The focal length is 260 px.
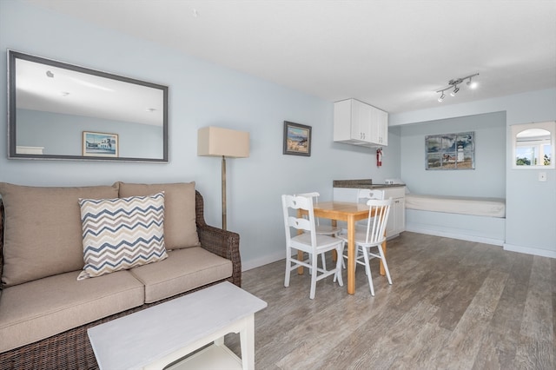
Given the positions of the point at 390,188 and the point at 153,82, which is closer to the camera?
the point at 153,82

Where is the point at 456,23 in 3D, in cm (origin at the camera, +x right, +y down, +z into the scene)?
(138, -125, 202)

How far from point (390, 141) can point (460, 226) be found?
224 centimetres

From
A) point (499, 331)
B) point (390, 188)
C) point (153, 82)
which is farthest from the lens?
point (390, 188)

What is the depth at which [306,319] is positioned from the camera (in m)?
2.03

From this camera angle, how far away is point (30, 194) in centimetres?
158

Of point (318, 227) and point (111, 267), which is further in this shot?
point (318, 227)

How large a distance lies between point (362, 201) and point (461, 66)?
2034mm

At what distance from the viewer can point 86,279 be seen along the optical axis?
5.08 ft

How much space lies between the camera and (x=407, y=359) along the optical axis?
1.59m

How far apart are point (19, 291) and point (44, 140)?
1.04 m

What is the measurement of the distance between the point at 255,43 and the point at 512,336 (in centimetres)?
302

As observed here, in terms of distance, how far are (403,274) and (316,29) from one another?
2.67m

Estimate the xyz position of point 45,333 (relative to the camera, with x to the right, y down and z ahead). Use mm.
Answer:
(-1081, 693, 1214)

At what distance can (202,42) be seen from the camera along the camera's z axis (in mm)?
2352

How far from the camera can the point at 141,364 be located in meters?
0.91

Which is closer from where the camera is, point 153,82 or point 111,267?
point 111,267

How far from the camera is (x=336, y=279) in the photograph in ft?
8.99

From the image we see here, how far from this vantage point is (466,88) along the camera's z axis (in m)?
3.48

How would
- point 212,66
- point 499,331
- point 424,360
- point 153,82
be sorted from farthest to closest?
point 212,66 > point 153,82 > point 499,331 > point 424,360

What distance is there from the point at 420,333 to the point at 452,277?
1.35m

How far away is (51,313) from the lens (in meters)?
1.23

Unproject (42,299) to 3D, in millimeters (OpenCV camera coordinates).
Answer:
(-1174, 569, 1300)
